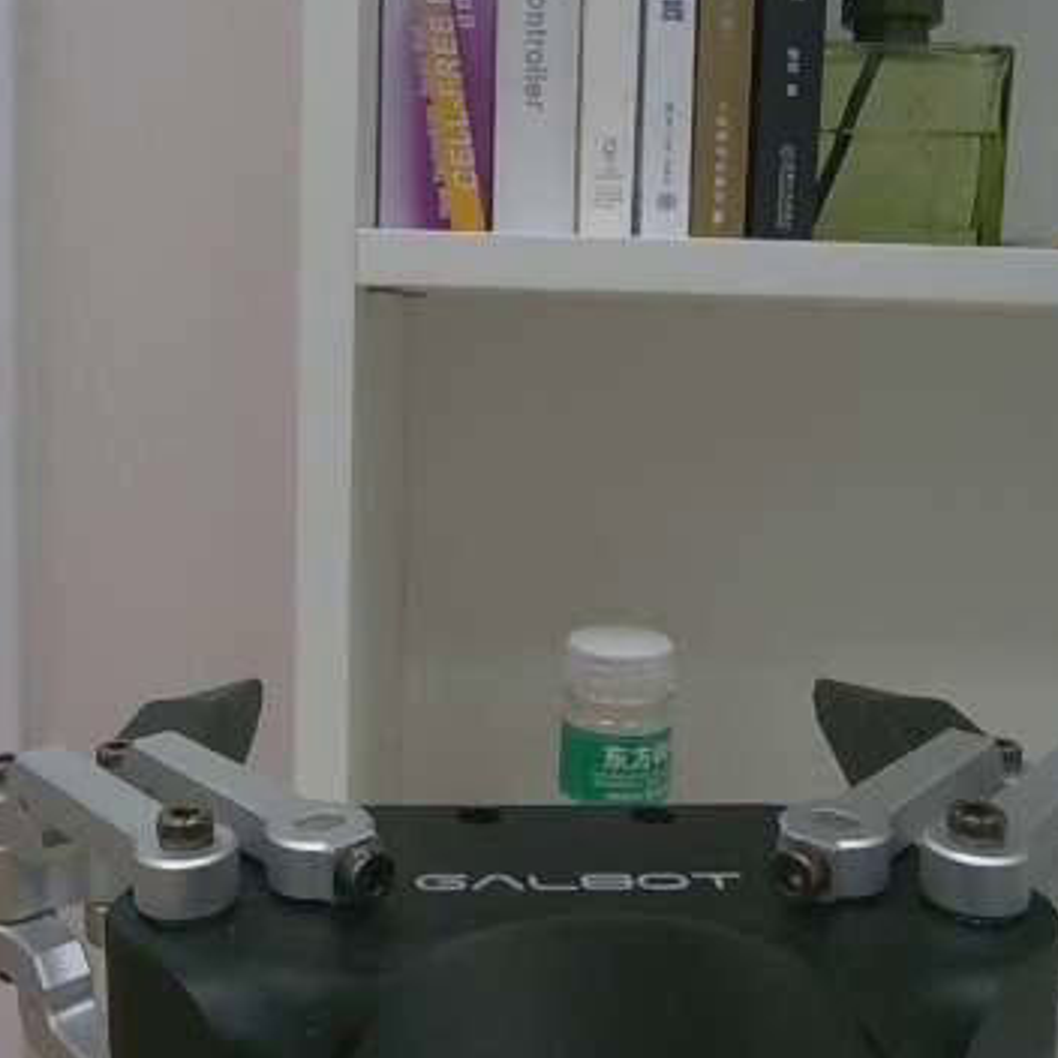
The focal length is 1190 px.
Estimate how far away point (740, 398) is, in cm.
62.4
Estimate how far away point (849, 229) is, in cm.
49.4
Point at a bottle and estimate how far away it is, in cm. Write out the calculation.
Pixel: (617, 692)
Opposite edges: (564, 713), (672, 717)
Span in the image = √((672 - 564)² + (717 - 713)²) = 108 px
Real span ≈ 3.9 cm
Distance from the camera = focal length · real span / span in the image = 1190 · 3.9 / 108 = 43.0 cm
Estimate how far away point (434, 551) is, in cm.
63.4
